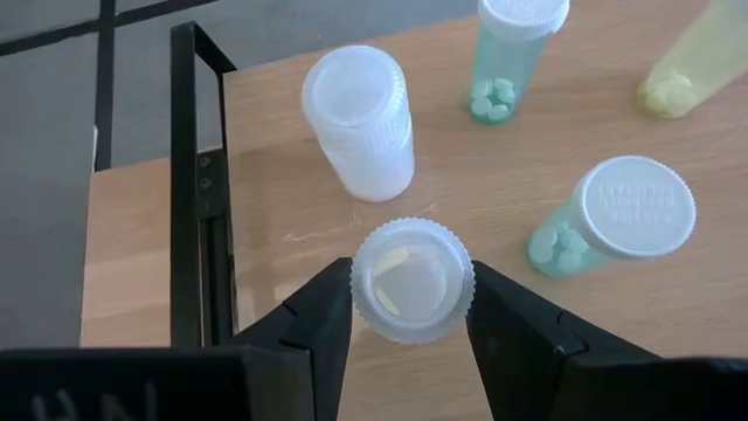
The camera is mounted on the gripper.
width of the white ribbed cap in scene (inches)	1.2
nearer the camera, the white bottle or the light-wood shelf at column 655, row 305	white bottle
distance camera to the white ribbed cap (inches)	3.7
